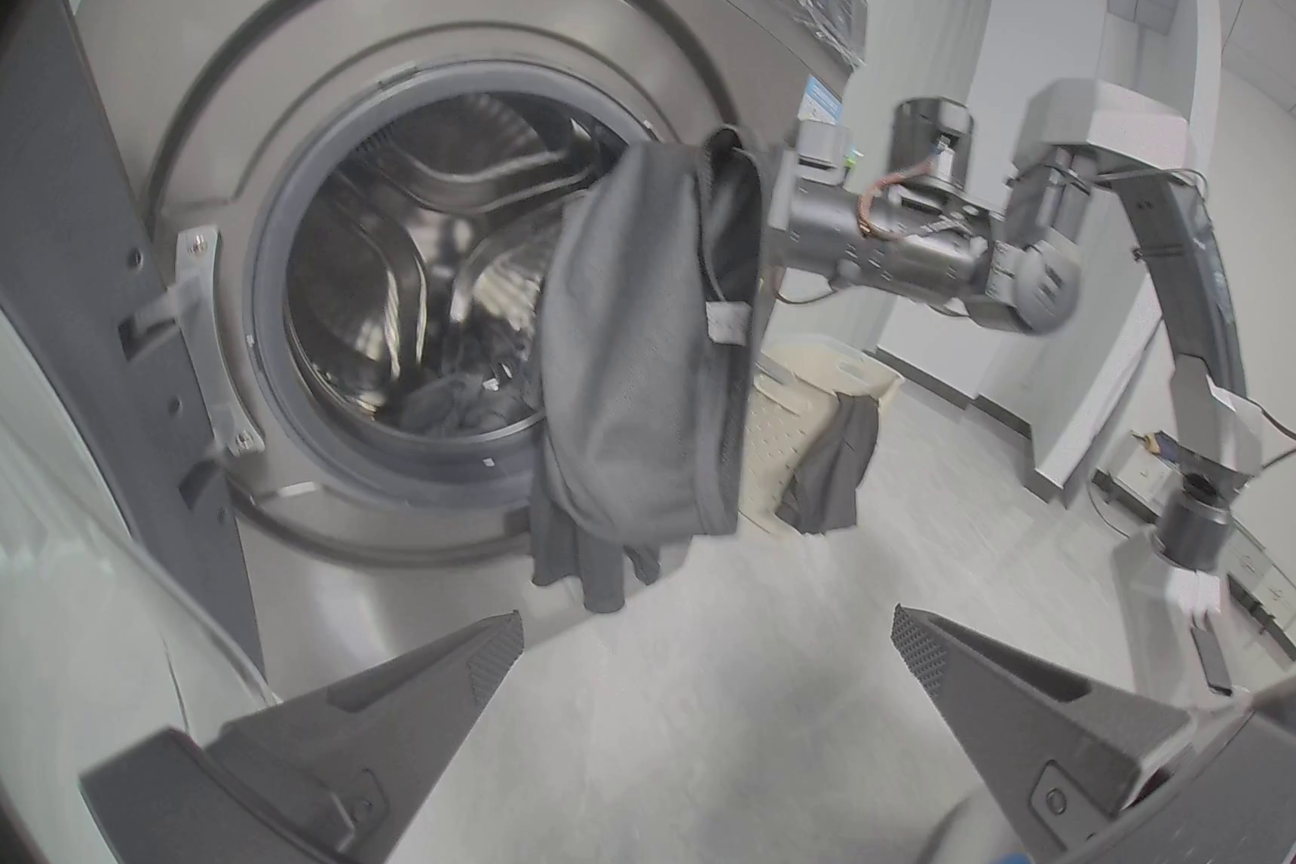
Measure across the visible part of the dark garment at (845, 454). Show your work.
Real size ≈ 27.0 cm
Edge pixels: (808, 533), (872, 398)
Apparent size = √((872 - 808)² + (533 - 398)²) = 149 px
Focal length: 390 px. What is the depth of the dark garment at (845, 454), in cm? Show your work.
Depth = focal length · real size / apparent size = 390 · 27.0 / 149 = 70.7 cm
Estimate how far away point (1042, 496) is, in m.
1.424
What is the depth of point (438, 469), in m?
0.300
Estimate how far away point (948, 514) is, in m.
1.094
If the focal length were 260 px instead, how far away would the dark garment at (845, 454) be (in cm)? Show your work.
Depth = focal length · real size / apparent size = 260 · 27.0 / 149 = 47.1 cm
